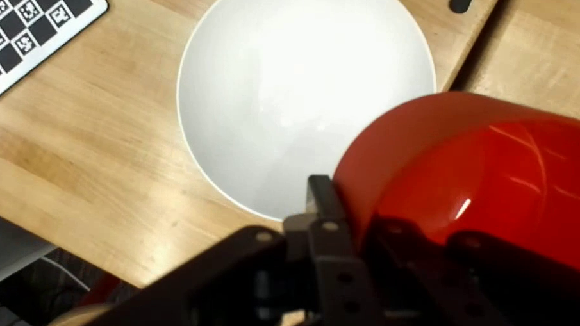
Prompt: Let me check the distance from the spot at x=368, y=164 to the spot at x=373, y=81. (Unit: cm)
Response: Roughly 23.0cm

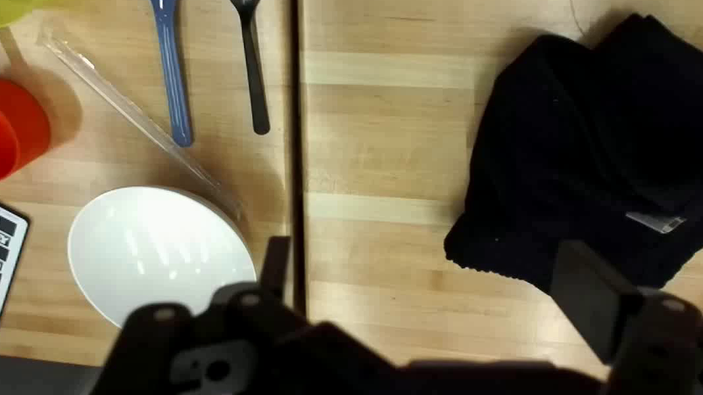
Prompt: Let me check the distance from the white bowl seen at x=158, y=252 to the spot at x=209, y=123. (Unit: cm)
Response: Roughly 14.8cm

